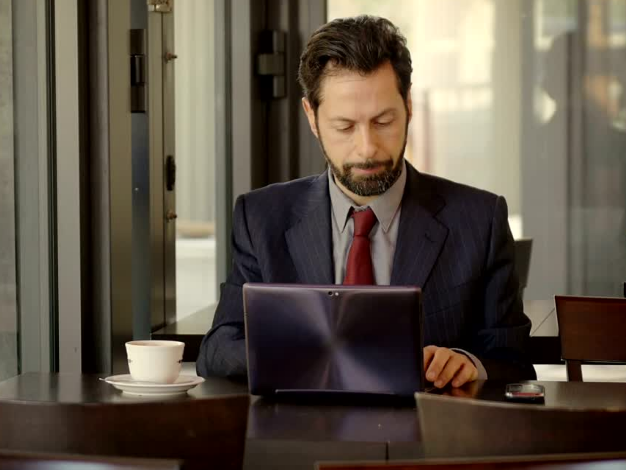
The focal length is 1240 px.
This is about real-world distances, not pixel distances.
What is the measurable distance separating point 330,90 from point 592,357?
0.73 metres

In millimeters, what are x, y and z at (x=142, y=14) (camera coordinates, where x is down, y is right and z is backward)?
(-576, -447, -3251)

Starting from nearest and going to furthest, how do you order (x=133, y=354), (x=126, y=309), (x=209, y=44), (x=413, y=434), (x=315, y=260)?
1. (x=413, y=434)
2. (x=133, y=354)
3. (x=315, y=260)
4. (x=126, y=309)
5. (x=209, y=44)

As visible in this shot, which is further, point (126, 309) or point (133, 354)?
point (126, 309)

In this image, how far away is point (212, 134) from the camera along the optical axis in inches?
165

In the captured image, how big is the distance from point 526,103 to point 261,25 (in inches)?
39.8

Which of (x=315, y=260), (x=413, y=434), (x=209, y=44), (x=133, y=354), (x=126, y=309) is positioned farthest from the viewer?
(x=209, y=44)

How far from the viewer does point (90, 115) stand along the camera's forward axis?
9.46 feet

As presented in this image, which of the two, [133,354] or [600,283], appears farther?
[600,283]

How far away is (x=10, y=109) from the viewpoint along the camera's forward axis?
2.67m

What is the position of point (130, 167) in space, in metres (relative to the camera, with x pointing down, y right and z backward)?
(-0.16, -0.44, -3.01)

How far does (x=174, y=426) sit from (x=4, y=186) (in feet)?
5.08

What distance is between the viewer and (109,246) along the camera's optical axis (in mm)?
2912

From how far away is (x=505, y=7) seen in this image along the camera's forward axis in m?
4.53

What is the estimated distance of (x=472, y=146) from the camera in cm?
462

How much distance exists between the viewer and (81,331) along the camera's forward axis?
286 cm

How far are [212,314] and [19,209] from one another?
4.66 ft

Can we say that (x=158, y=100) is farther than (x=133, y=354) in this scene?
Yes

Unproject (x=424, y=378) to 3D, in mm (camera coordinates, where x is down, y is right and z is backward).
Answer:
(217, 169, -1883)

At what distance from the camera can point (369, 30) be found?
2.48 meters

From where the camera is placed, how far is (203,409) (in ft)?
4.05

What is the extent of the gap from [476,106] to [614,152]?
1.74ft

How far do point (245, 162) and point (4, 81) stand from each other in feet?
5.92
